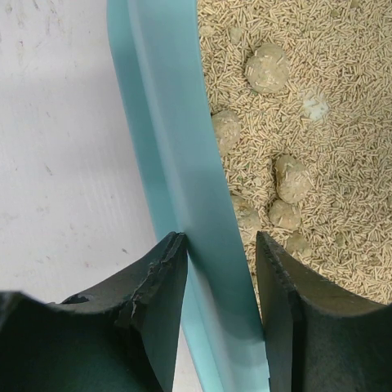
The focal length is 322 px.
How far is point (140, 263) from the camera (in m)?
0.102
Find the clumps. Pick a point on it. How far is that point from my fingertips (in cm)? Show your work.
Where the fingertips would meet: at (221, 238), depth ≈ 14.9 cm
Clumps: at (267, 68), depth ≈ 23.1 cm
Ahead = object depth - fingertip depth = 23.1 - 14.9 = 8.2 cm
Right of the fingertips ≈ 3.4 cm
Down from the fingertips ≈ -11.3 cm
Distance = √(ahead² + right² + down²) = √(8.2² + 3.4² + (-11.3)²) = 14.4 cm
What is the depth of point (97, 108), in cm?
24.8
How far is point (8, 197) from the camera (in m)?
0.256
